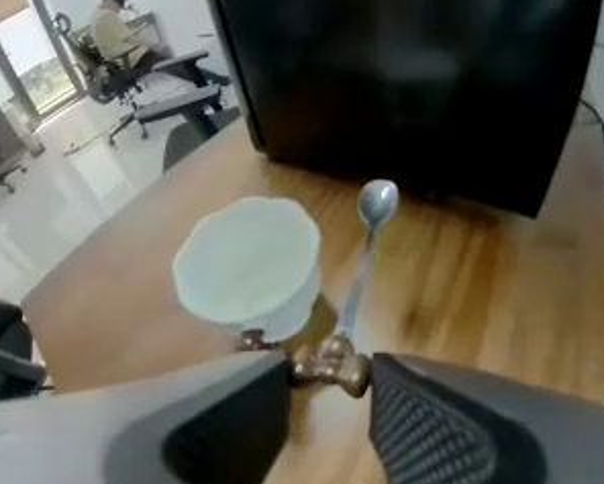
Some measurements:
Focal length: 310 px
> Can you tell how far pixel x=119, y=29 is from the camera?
about 2037 mm
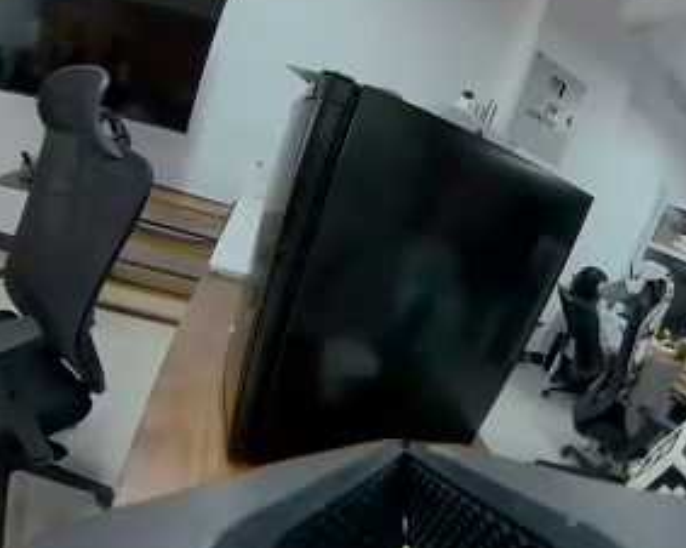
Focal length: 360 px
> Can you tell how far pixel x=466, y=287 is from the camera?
about 427 mm
